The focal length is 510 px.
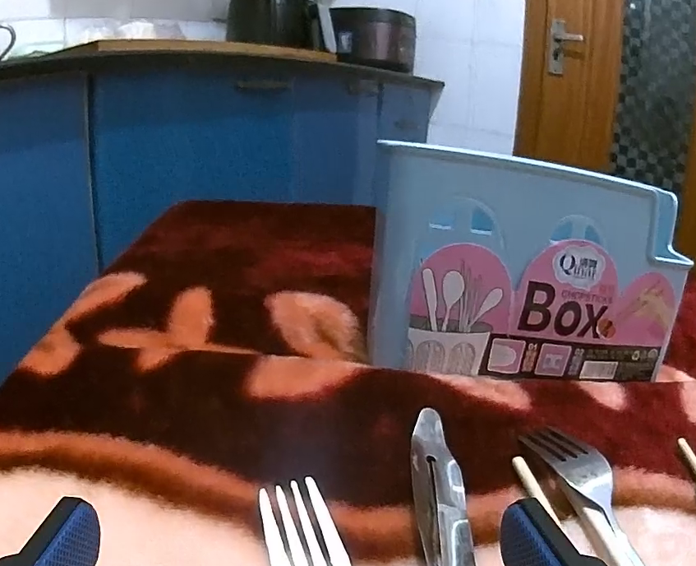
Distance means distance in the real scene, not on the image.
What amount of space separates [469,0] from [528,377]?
1553 millimetres

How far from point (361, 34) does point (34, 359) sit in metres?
1.40

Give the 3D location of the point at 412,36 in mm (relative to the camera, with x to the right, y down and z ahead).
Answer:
(211, -778, 1459)

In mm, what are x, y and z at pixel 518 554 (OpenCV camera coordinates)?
(39, 58, 96)

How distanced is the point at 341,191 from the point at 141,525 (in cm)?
113.2

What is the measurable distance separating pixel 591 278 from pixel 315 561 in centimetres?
19.1

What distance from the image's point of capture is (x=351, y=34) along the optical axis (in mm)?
1382

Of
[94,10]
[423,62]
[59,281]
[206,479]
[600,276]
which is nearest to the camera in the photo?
[206,479]

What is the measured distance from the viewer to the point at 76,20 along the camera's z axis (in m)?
0.96

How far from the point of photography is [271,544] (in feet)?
0.47

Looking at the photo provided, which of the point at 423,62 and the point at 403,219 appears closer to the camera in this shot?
the point at 403,219

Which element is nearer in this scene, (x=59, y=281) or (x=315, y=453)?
(x=315, y=453)

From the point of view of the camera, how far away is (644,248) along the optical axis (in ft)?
0.79

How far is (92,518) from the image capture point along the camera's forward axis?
9.6 centimetres

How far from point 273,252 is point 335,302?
98 millimetres

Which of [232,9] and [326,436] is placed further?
[232,9]

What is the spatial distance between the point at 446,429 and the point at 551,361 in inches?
3.40

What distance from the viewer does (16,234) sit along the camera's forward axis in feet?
1.76

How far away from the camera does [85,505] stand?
94mm

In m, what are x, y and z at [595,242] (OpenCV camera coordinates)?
(0.125, -0.024, 0.235)

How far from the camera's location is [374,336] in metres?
0.27

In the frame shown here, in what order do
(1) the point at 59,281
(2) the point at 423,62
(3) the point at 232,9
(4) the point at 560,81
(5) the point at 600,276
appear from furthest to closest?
(2) the point at 423,62
(4) the point at 560,81
(3) the point at 232,9
(1) the point at 59,281
(5) the point at 600,276

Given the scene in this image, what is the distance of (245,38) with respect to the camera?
1192 mm
